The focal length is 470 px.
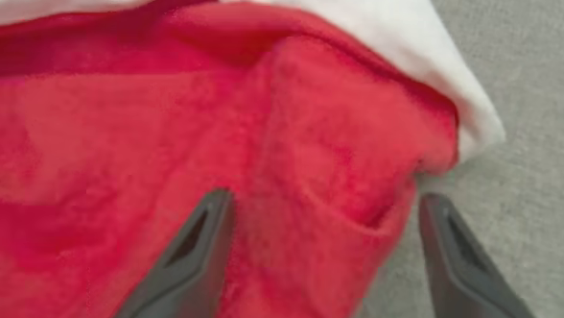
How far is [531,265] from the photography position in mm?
116

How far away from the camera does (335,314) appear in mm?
93

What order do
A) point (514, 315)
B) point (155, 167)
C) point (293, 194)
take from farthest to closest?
point (155, 167)
point (293, 194)
point (514, 315)

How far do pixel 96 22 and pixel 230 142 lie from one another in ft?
0.178

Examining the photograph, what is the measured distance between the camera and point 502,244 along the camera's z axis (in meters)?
0.120

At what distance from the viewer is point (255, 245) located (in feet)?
0.342

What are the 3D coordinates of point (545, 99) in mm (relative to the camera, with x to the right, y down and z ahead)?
(88, -20, 149)

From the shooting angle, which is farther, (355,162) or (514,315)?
(355,162)

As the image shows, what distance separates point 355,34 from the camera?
11.3 cm

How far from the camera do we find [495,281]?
77 mm

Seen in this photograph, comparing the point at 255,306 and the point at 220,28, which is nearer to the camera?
the point at 255,306

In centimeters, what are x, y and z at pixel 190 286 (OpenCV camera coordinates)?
(-1.5, 2.1, 8.0)

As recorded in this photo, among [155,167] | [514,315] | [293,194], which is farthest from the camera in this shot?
[155,167]

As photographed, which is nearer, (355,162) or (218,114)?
(355,162)

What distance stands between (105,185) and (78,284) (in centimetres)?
2.4

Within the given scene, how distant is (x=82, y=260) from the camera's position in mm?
113

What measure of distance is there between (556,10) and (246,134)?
0.141 meters

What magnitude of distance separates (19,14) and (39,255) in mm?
61

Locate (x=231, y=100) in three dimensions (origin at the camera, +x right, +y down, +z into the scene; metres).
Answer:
(-0.013, -0.016, 0.131)

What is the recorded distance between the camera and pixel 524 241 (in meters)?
0.120

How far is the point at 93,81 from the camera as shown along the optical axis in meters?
0.134

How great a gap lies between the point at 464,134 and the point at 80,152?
0.320ft

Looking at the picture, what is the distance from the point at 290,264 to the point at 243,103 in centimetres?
5.0
